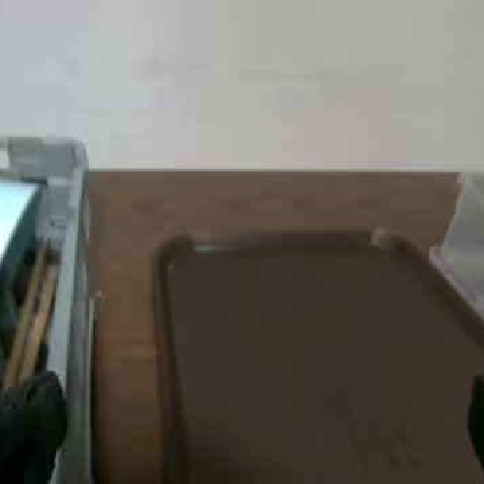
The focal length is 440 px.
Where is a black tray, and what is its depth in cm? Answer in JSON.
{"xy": [321, 362], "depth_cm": 36.1}
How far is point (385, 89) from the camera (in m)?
0.639
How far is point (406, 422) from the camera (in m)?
0.322
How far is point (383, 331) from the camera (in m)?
0.400
